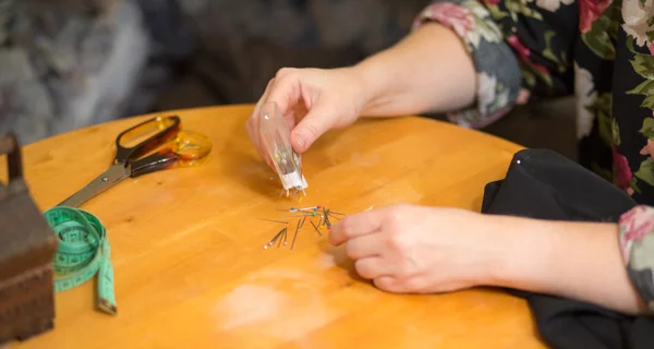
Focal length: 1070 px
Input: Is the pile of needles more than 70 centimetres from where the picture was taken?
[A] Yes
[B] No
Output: [A]
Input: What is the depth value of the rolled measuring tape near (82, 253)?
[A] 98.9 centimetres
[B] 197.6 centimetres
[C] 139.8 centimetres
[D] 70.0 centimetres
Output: [A]
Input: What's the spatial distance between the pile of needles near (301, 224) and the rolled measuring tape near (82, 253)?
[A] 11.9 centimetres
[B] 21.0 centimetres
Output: [B]
